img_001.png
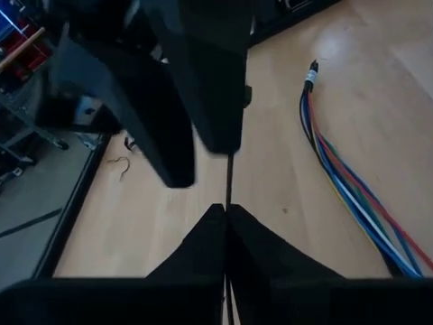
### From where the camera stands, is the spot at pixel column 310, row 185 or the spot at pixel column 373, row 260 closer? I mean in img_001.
spot at pixel column 373, row 260

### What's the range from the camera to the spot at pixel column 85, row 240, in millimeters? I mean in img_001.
403

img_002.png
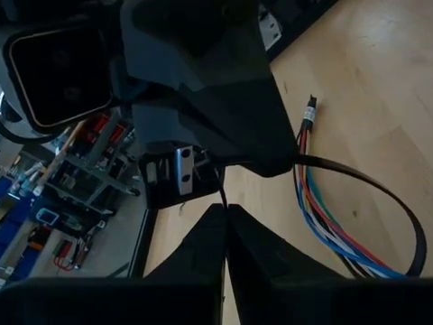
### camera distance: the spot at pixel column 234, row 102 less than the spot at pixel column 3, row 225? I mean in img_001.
yes

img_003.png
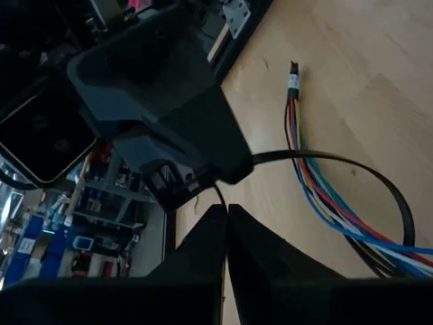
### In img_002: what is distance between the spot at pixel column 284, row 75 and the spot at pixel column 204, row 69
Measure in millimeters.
379

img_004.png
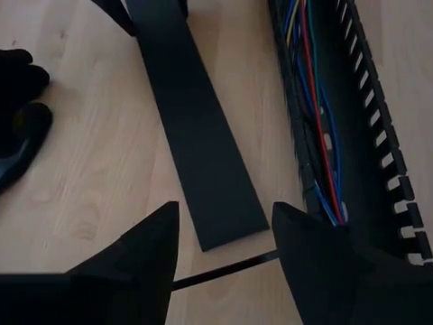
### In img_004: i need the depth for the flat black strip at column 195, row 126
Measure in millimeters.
240

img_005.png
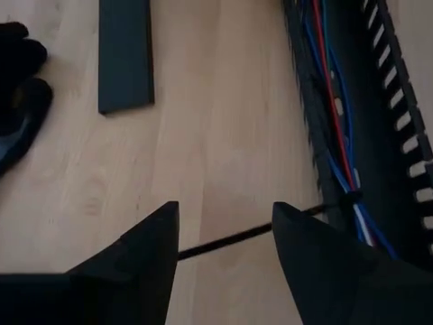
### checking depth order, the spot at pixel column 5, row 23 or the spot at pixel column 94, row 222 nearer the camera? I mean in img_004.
spot at pixel column 94, row 222

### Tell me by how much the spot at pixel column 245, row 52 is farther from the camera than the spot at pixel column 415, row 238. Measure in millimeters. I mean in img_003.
329

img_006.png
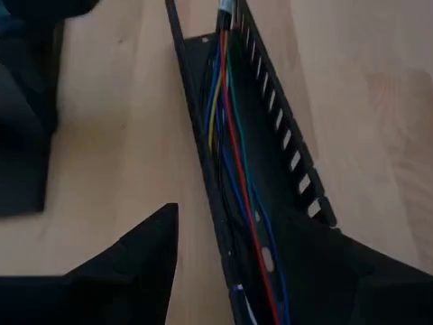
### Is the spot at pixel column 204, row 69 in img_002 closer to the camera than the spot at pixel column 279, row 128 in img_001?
yes

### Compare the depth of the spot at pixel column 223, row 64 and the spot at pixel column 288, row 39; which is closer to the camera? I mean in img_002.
spot at pixel column 223, row 64

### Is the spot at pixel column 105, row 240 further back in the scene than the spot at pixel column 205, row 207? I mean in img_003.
yes

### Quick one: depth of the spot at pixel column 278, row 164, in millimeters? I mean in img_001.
313

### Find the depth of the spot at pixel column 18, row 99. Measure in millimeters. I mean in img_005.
271

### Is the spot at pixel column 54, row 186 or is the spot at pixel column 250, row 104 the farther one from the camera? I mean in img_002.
spot at pixel column 54, row 186

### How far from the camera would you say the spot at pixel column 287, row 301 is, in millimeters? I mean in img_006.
150

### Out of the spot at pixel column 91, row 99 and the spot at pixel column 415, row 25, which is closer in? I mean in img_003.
spot at pixel column 91, row 99

